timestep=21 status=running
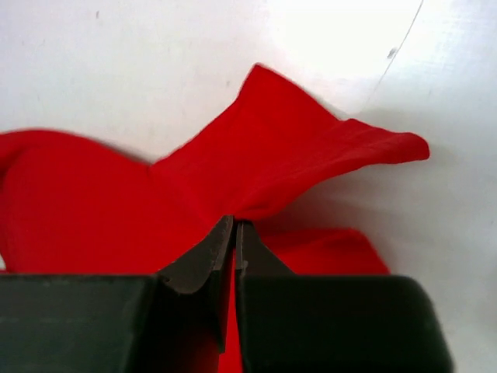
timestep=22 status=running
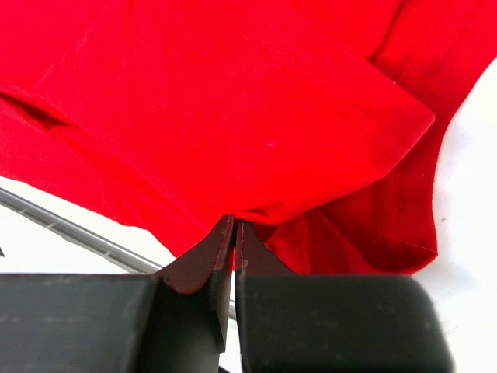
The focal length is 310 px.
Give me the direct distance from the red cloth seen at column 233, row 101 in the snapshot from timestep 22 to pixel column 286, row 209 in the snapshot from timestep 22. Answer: 65 mm or so.
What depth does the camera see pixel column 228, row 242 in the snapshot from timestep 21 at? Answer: The camera is 111 mm from pixel column 228, row 242 in the snapshot from timestep 21.
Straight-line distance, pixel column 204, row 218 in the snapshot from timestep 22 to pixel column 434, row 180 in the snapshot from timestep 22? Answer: ~136 mm
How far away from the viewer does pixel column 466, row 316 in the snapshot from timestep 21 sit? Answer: The depth is 222 mm.
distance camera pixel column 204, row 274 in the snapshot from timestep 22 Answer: Pixel column 204, row 274 in the snapshot from timestep 22 sits about 81 mm away.
